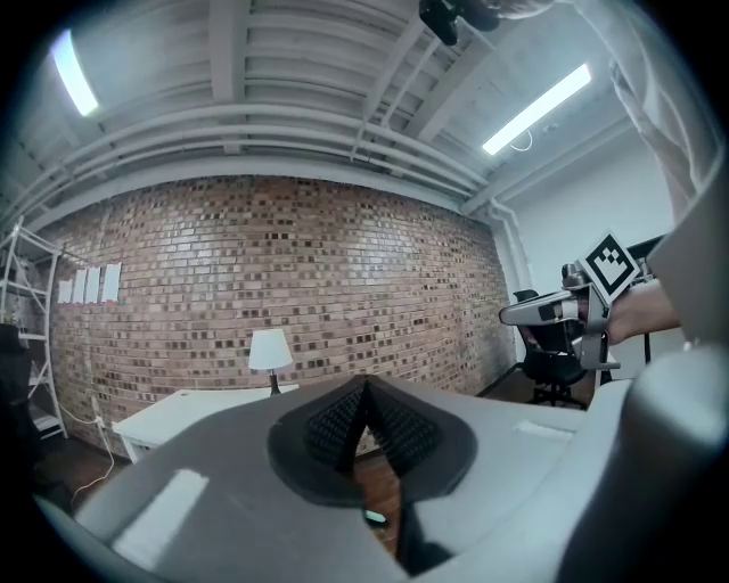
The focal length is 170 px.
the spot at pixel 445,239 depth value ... 185.5 centimetres
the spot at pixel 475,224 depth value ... 225.8 centimetres
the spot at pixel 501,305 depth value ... 211.5 centimetres
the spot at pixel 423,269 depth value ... 160.6 centimetres
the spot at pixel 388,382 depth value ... 9.5 centimetres
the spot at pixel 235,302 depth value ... 95.5 centimetres
